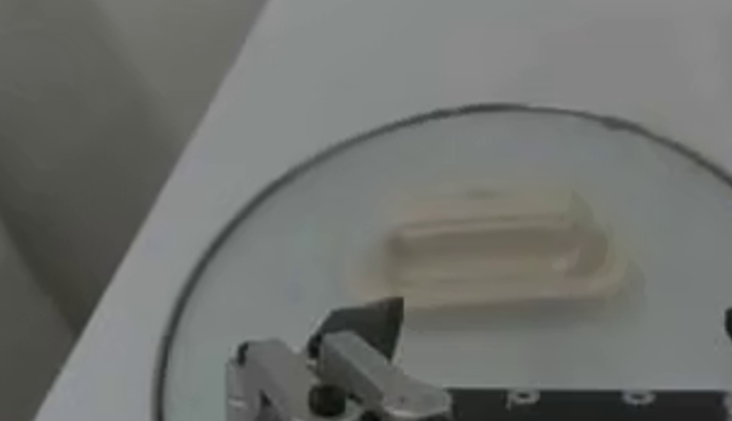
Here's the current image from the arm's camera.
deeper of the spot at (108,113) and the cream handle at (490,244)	spot at (108,113)
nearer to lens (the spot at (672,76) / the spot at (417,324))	spot at (417,324)
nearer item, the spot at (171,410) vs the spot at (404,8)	spot at (171,410)
